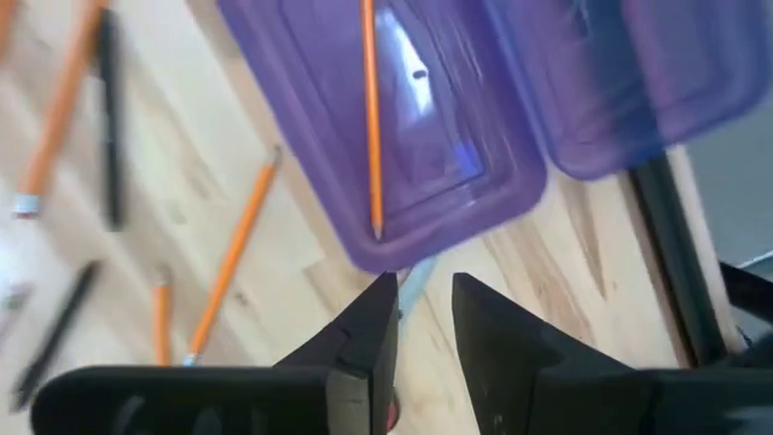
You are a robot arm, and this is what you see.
Prompt: Imagine looking back at the camera from the far side of the scene. Would the black pen near (36, 370) be on your left or right compared to the orange pencil near (377, 181)?
A) left
B) right
Response: B) right

Prompt: If the gripper drifted off the orange pencil near (377, 181) and ended up over the black pen near (36, 370), which way did it drift, right or left?
A) left
B) right
Response: A) left

